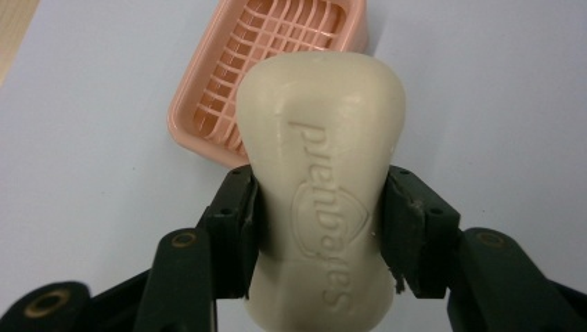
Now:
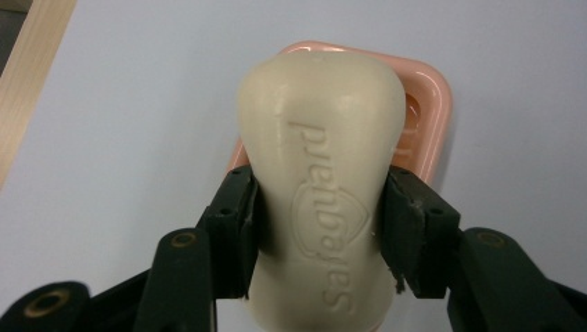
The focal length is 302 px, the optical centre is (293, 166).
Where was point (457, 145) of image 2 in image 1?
[379, 55]
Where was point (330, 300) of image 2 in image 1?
moved
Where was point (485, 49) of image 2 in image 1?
out of view
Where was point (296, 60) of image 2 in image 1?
moved
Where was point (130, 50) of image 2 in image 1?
out of view
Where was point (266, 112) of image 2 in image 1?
moved
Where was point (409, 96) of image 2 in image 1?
[341, 7]
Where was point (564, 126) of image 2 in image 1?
[458, 43]
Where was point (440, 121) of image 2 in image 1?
[356, 19]
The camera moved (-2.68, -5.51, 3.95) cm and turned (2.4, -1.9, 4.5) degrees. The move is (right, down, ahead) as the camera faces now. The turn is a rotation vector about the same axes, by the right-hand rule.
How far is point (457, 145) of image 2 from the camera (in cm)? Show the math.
Same point in image 1: (379, 55)
Lens distortion: small
Corrected for the turn = (379, 55) rotated by (-2.4, 1.9, -4.5) degrees = (380, 61)
Parallax in y = 61 − 145 = -84 px
Pixels from centre = 61 − 166 = -105 px
Depth = (focal length × move down − pixels from centre × move ahead) / parallax = (302 × (-5.51) − (-105) × 3.95) / (-84) = (-1664.02 − (-414.75)) / (-84) = -1249.27 / (-84) = 14.9 cm
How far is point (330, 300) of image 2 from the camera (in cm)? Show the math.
Same point in image 1: it moved, so can't triangulate
Depth ≈ 8.5 cm
